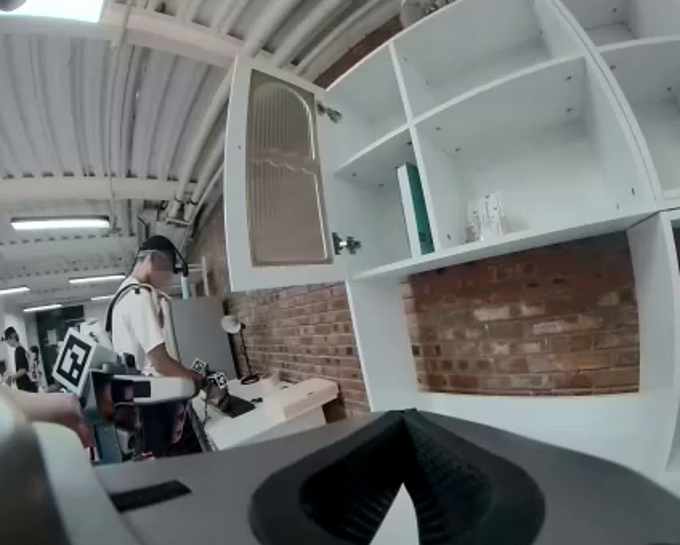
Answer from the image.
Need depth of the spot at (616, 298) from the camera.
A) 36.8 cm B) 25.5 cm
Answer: A)
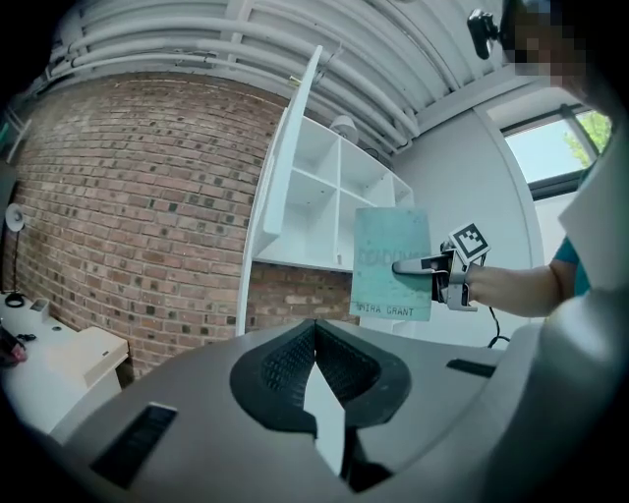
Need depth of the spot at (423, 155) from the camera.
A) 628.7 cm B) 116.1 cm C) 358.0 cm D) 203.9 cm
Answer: B)
